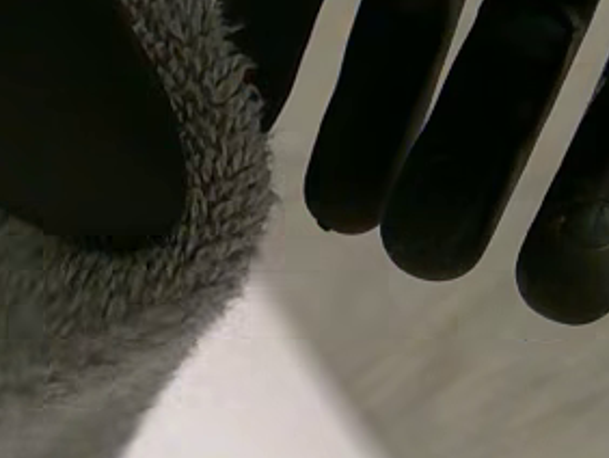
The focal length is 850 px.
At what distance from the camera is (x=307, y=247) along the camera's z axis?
2.624 ft

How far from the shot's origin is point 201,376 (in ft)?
2.003

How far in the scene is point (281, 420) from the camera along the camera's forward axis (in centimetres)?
65.5

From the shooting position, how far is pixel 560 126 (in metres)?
0.691

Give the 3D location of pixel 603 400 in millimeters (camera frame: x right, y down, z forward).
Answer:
(228, 131, 637)

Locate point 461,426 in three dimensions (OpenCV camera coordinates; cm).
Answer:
(12.9, 16.4, 69.2)

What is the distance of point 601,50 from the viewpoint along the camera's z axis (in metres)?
0.683

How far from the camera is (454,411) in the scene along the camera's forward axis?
0.697 meters

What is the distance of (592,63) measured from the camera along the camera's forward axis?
26.98 inches

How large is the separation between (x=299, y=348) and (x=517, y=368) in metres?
0.205

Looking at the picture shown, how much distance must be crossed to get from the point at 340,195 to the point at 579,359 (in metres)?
0.555

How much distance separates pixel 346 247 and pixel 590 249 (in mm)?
661

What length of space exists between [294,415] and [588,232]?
0.582 m

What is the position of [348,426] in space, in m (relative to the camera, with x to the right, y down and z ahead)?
(0.039, 0.174, 0.736)

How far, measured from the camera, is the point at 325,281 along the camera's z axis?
2.571 feet

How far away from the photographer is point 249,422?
61.3cm
